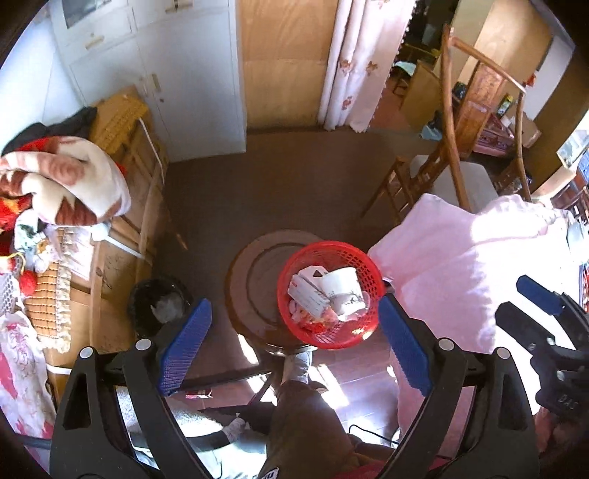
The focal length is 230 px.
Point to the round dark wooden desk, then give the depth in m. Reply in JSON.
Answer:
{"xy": [254, 283], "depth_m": 0.579}

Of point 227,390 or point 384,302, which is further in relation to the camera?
point 227,390

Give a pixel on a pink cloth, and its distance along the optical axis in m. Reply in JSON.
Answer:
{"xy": [460, 265], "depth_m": 0.258}

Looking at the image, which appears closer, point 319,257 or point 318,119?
point 319,257

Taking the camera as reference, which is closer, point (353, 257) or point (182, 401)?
point (353, 257)

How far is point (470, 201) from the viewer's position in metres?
0.635

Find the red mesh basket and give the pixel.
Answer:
[370,272]

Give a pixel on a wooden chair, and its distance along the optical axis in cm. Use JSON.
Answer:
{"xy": [452, 148], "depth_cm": 47.6}

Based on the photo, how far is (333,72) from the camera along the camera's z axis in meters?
1.160

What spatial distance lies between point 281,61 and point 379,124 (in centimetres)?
108.8

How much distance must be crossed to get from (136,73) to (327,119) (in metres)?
1.320

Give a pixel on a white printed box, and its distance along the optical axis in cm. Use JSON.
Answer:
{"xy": [307, 295], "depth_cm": 43.9}

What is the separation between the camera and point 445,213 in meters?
0.302

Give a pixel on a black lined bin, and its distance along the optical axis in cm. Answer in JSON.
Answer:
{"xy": [158, 306], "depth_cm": 75.7}

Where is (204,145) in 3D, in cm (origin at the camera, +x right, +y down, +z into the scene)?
(-52.0, -52.0, 115.5)

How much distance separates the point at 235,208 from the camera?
112.5 cm

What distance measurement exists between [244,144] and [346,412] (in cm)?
148.7

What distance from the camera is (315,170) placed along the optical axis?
1.298 metres

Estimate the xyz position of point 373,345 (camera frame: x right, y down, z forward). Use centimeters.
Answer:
(34.6, 48.6, 88.4)

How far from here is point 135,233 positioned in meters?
0.773

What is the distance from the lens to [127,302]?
648mm

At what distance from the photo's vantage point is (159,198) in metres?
1.032

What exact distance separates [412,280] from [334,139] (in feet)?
4.398
